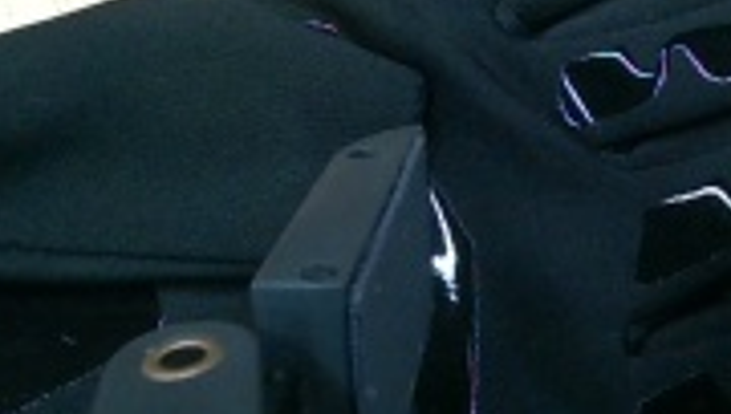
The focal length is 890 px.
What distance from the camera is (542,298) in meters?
0.106

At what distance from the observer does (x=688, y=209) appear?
10.8cm

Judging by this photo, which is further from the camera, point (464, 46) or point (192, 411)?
point (464, 46)

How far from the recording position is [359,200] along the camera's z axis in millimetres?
85

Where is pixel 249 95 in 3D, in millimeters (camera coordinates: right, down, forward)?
(-15, -15, 123)

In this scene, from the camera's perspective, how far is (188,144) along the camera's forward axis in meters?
0.122

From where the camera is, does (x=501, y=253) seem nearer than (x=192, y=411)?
No

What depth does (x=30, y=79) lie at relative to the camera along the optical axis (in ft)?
0.407

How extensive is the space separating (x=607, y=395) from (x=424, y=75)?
0.162 ft

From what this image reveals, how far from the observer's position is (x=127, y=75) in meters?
0.124

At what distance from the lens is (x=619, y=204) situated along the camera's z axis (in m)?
0.109

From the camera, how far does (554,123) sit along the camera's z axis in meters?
0.115

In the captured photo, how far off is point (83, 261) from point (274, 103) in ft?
0.098

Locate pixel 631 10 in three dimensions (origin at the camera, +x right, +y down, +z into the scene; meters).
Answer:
(0.039, -0.029, 0.123)

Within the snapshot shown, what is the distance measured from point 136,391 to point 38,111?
0.065 metres

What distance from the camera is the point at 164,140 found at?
0.122m

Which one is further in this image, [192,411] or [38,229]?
[38,229]

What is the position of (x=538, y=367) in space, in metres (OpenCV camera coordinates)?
(0.020, 0.018, 0.100)

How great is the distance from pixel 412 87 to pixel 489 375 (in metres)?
0.042

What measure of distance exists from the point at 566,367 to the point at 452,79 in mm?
43

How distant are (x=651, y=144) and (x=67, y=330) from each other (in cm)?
7.5
